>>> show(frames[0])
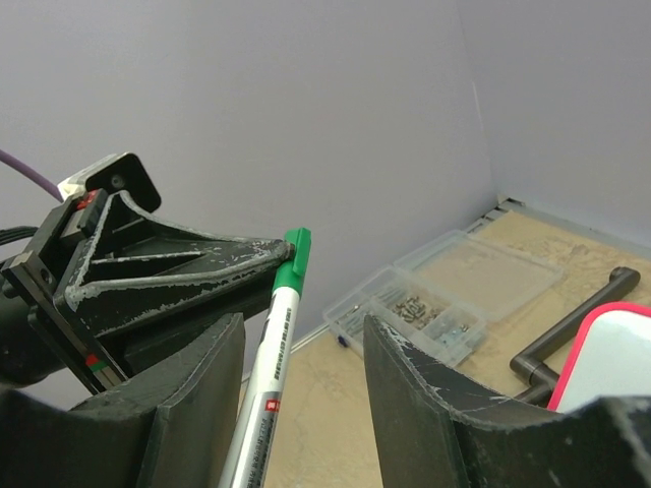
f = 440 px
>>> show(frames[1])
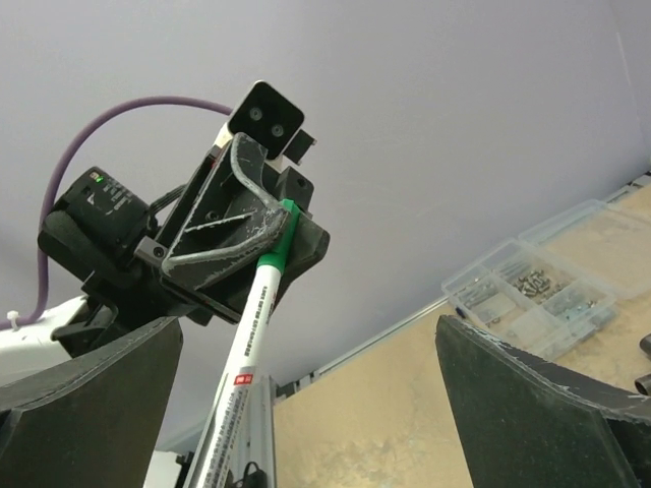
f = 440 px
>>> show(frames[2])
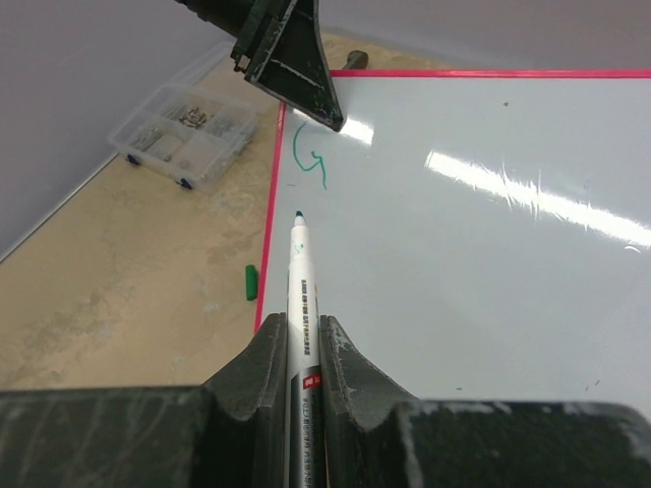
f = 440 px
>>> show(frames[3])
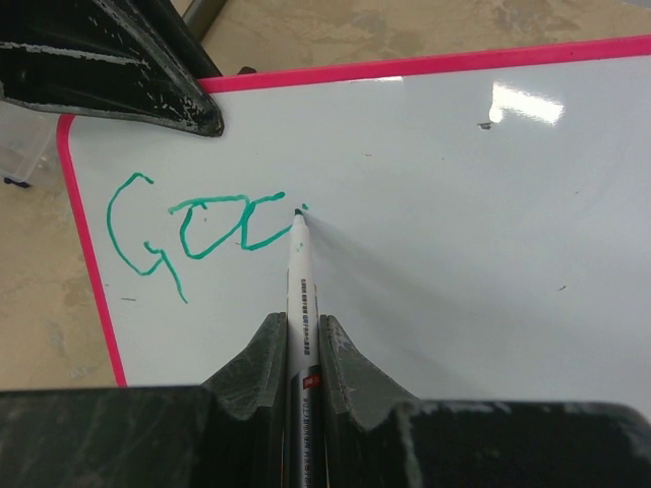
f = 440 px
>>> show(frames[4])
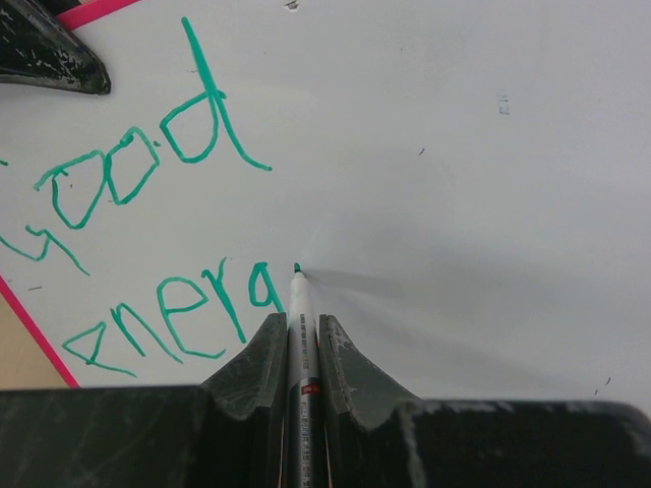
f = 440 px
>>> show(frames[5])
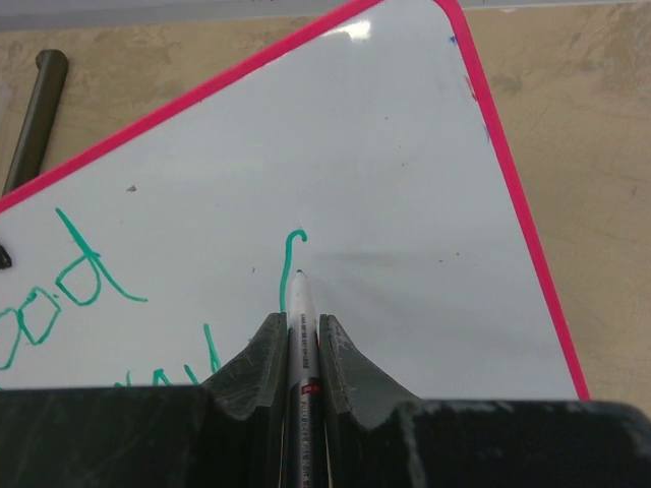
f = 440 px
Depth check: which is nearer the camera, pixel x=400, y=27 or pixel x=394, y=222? Pixel x=400, y=27
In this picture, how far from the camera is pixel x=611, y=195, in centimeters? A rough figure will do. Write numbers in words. Thirty-one centimetres
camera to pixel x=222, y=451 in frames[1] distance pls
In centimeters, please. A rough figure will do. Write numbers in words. Eleven centimetres
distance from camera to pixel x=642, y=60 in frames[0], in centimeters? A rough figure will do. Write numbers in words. Forty-seven centimetres
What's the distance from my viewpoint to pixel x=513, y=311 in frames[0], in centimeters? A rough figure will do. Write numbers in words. Fifty-six centimetres
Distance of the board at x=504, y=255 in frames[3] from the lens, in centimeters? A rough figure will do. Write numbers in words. Seventeen centimetres
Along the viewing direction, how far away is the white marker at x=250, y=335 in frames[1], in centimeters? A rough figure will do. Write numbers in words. Fourteen centimetres
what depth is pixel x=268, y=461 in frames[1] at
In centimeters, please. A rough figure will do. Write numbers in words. Sixty-three centimetres
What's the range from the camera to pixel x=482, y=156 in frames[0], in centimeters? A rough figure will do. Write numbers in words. Seventy-six centimetres
